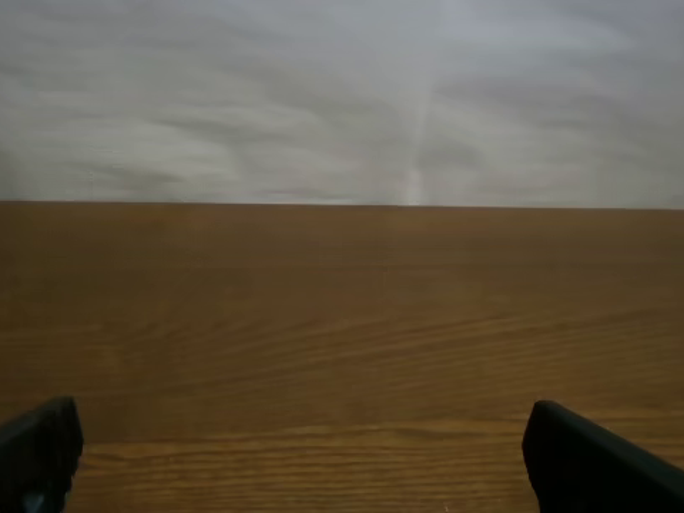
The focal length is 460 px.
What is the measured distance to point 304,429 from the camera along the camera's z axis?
31.5 cm

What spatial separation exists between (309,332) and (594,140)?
21.88 inches

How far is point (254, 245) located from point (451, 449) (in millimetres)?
313

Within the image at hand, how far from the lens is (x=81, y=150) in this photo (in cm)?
55.9

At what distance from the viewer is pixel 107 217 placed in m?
0.558

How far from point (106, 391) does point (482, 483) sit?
26.2 centimetres

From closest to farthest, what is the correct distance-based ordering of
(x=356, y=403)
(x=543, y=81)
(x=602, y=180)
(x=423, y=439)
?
1. (x=423, y=439)
2. (x=356, y=403)
3. (x=543, y=81)
4. (x=602, y=180)

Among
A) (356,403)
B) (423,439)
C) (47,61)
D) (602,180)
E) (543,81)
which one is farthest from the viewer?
(602,180)

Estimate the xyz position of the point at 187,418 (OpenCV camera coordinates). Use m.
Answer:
(-0.106, 0.111, 0.308)

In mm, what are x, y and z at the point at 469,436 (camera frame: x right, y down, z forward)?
(88, 125, 329)

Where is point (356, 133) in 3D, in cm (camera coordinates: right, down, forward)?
(1.9, -16.7, 63.0)

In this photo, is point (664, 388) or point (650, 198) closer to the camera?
point (664, 388)

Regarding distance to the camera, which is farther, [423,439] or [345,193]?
[345,193]

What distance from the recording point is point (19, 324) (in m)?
0.366

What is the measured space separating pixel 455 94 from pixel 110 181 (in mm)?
475

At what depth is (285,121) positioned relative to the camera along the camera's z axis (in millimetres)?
603

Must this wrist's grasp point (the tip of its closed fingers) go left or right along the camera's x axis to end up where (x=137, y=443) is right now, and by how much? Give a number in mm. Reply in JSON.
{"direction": "left", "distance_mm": 123}

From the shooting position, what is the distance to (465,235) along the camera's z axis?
62.7cm

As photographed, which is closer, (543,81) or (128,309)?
(128,309)

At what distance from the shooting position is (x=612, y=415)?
367 millimetres

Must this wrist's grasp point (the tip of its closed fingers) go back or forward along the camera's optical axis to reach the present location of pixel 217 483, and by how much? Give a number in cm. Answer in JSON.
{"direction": "forward", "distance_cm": 17.4}

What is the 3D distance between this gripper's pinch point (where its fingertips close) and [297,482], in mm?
210

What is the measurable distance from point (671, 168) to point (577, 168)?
16.3 centimetres

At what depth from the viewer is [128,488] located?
259 millimetres

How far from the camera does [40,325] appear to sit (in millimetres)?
369

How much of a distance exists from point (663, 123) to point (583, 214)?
168 millimetres

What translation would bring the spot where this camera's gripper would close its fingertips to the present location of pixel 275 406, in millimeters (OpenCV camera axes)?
(-39, 72, 232)
